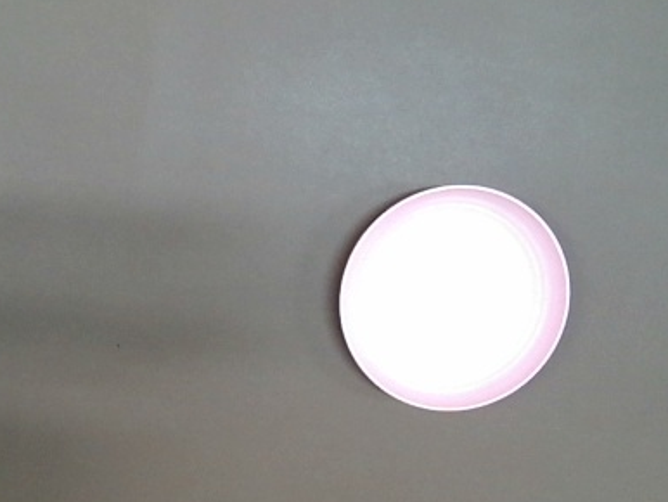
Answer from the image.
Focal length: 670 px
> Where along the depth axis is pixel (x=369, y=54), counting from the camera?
0.574 metres
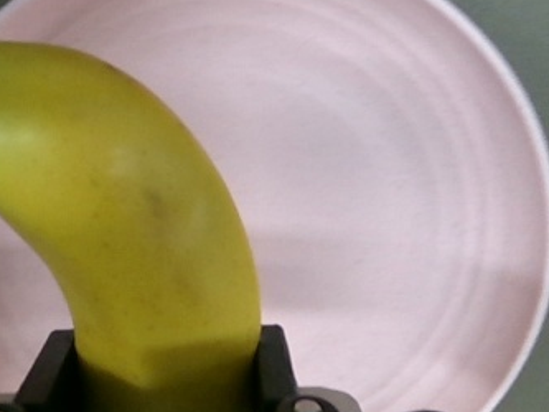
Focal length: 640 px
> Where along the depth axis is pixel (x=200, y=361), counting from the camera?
0.121 metres
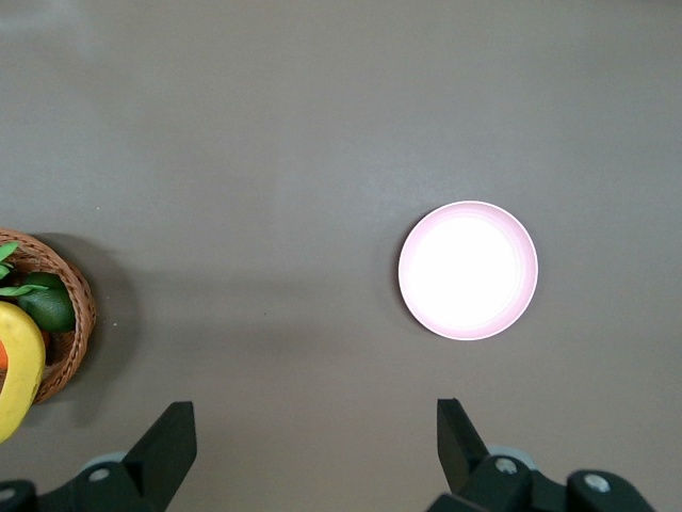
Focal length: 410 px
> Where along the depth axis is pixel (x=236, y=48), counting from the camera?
0.581 metres
